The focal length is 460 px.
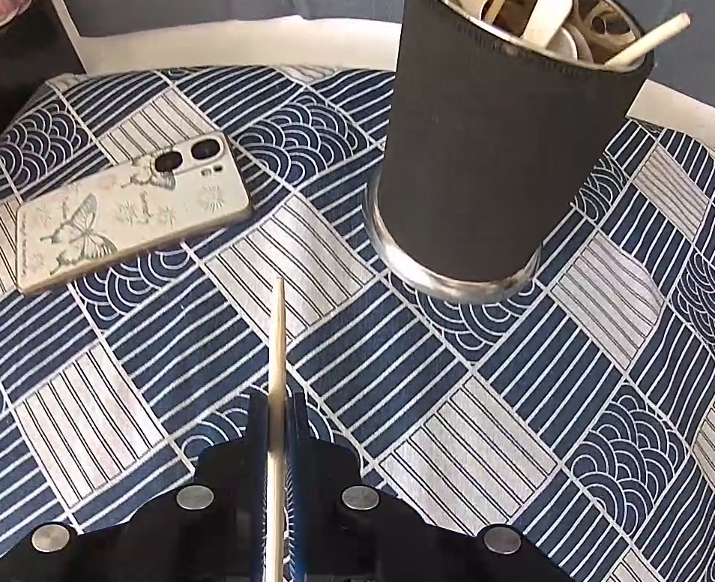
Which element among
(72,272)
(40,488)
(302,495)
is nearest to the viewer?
(302,495)

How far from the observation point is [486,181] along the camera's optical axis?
183 mm

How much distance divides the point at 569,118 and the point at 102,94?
339 millimetres

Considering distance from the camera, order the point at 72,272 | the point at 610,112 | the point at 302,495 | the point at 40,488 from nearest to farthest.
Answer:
the point at 302,495, the point at 610,112, the point at 40,488, the point at 72,272

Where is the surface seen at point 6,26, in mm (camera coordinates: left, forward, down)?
(302, 273, -246)

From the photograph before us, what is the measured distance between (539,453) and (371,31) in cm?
35.7

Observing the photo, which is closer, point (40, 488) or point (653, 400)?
point (40, 488)

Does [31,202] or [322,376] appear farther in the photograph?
[31,202]

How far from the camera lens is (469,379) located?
0.794 feet

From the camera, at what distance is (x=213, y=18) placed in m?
0.362

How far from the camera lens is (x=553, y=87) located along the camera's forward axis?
132 millimetres

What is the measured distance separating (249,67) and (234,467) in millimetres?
338

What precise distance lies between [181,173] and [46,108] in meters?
0.164

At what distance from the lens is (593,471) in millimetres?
224

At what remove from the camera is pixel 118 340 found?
233mm

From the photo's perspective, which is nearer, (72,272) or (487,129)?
(487,129)

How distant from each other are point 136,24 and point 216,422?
1.261 feet

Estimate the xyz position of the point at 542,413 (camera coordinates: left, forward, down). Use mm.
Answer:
(-105, 236, 66)

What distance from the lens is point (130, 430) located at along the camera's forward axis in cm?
21.2

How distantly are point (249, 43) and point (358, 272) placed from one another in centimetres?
26.1

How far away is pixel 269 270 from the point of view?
0.258 metres

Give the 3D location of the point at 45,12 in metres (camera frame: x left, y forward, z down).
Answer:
(0.288, 0.311, -0.279)

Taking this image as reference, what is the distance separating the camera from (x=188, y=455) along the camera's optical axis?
0.211 meters
